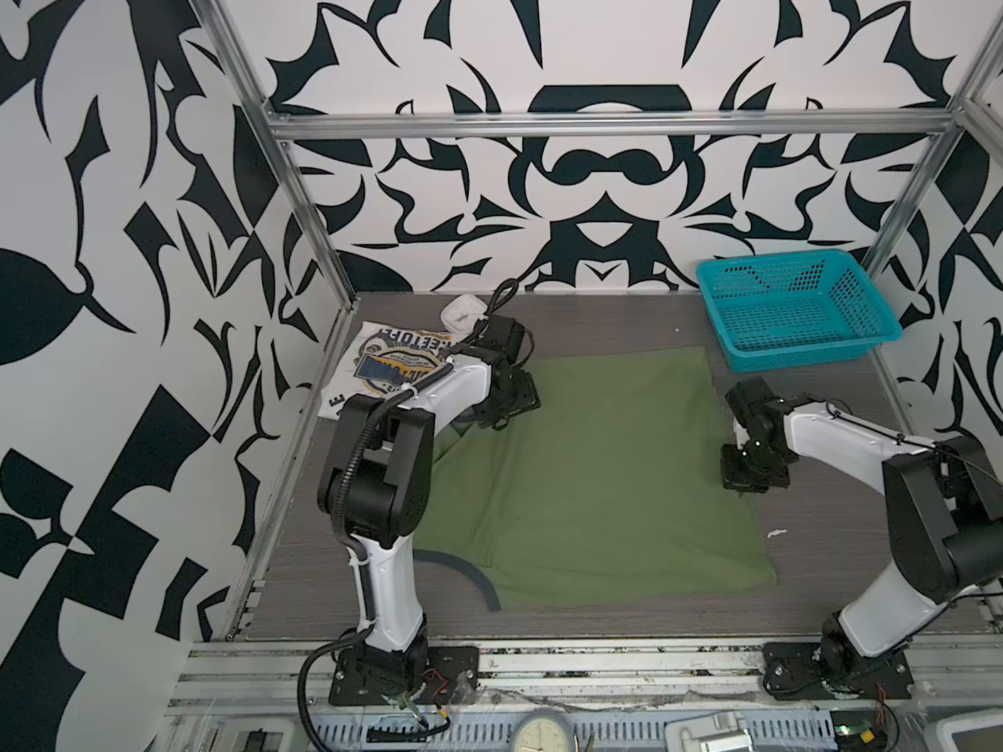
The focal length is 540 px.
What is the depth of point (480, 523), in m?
0.879
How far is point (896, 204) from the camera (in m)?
1.089
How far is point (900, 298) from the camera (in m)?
1.116
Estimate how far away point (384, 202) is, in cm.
109.5
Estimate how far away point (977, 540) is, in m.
0.476
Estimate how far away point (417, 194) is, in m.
1.092
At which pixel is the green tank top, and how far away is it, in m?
(622, 481), 0.945 m
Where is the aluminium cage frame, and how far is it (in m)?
(288, 128), 0.953 m
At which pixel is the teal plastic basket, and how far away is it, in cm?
(811, 307), 121.7 cm
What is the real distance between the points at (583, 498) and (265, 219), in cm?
75.1
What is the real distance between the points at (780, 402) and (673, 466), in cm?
29.8
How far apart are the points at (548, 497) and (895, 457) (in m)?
0.559
